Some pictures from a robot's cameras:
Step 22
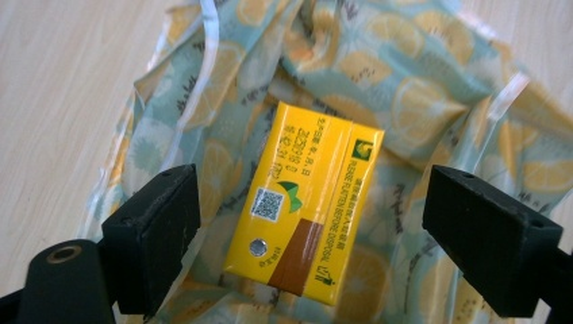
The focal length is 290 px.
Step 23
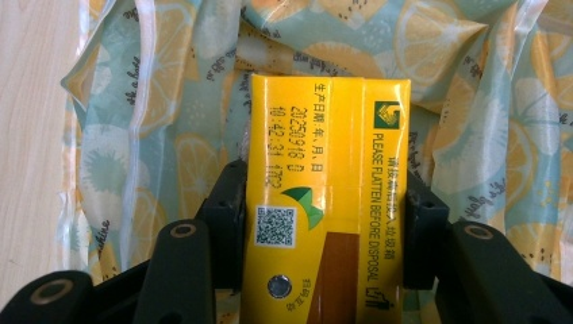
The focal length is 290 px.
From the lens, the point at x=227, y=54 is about 136 mm away.
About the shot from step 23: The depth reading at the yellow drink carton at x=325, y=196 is 76 mm.
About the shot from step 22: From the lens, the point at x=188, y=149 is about 133 mm away.
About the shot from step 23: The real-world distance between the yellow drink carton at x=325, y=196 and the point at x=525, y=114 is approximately 115 mm.
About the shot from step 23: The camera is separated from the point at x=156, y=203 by 106 mm.
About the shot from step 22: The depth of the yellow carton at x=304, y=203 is 100 mm.
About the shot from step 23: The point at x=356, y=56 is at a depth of 143 mm.
